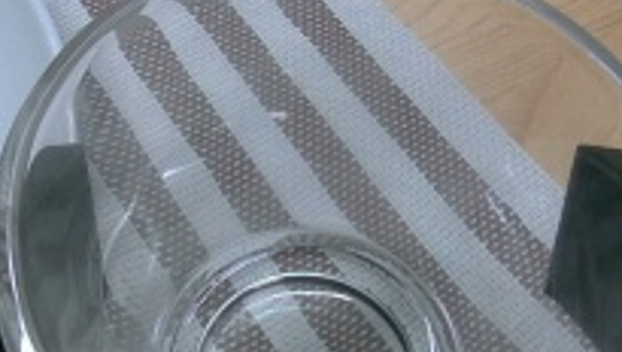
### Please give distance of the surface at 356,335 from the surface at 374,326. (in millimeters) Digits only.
5

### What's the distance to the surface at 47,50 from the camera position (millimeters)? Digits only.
160

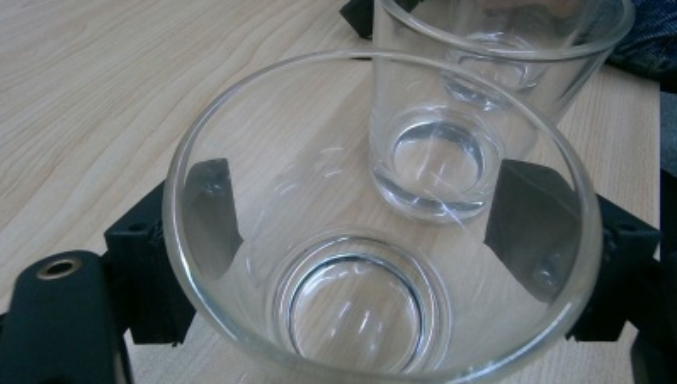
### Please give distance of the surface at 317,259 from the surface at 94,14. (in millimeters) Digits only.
261

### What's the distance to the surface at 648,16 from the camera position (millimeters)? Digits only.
196

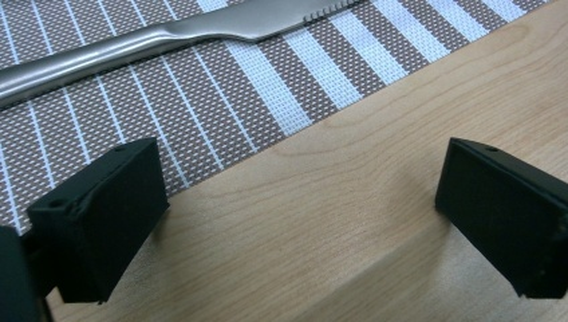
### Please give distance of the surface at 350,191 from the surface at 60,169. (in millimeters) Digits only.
98

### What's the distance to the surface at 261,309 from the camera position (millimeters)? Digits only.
84

